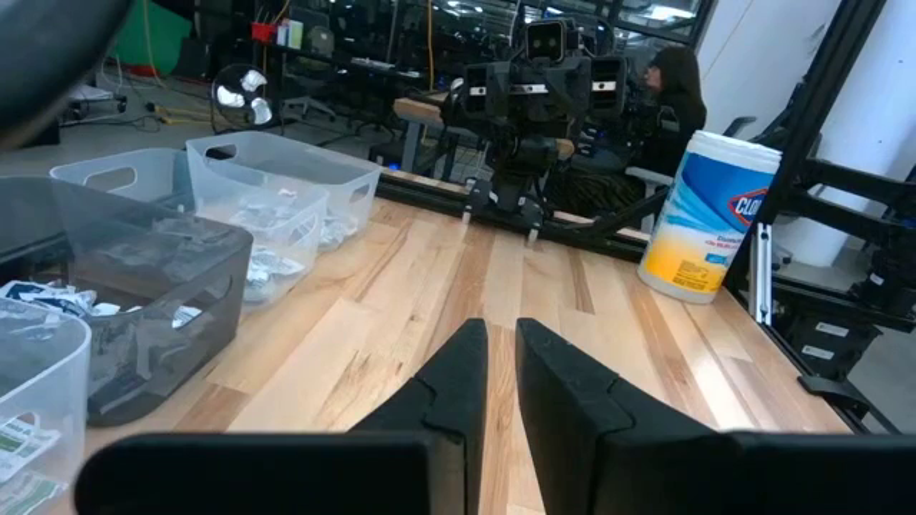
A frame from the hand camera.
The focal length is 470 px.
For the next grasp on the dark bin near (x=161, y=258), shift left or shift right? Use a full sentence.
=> Relative to my fingers, the dark bin near (x=161, y=258) is on my left.
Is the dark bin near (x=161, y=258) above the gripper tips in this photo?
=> Yes.
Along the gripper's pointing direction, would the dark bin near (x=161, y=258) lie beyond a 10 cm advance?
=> yes
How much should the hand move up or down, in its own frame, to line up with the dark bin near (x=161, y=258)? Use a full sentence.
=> In the end effector's frame, the vertical correction needed to align with the dark bin near (x=161, y=258) is 6.6 cm down.
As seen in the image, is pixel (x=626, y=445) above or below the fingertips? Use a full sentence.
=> Pixel (x=626, y=445) appears below the fingertips in the image.
